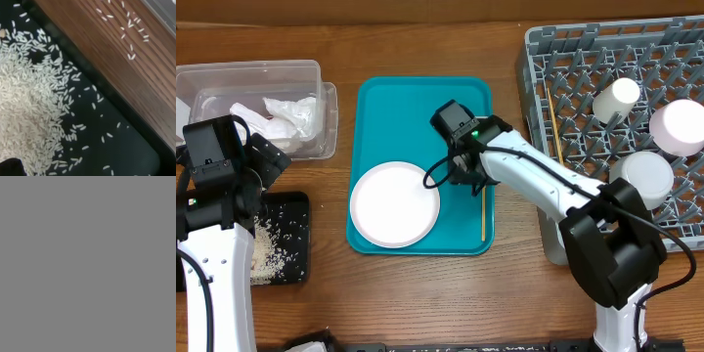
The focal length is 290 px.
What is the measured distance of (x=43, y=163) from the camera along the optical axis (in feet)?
0.951

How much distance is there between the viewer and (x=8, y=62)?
0.301 metres

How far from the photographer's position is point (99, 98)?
292 millimetres

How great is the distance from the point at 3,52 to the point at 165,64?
160 millimetres

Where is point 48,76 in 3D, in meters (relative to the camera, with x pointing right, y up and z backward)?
(-0.036, 0.012, -0.297)

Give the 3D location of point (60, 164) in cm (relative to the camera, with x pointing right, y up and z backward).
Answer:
(-2.4, -7.2, -28.8)

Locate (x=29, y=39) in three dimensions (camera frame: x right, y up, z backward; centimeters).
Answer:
(-5.5, 4.8, -30.2)

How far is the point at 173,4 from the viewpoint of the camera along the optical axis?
0.272 meters

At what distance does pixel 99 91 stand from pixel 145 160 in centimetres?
8.2

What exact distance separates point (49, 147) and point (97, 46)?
0.355 feet

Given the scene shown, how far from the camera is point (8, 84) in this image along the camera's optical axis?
0.299 meters

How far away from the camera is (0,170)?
0.093 meters

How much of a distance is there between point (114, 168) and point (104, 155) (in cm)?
1.6

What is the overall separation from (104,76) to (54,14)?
80 millimetres

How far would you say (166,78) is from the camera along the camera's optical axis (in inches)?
11.38

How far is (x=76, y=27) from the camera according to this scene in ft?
0.992

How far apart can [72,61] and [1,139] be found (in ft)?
0.318

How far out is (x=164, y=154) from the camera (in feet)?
0.923
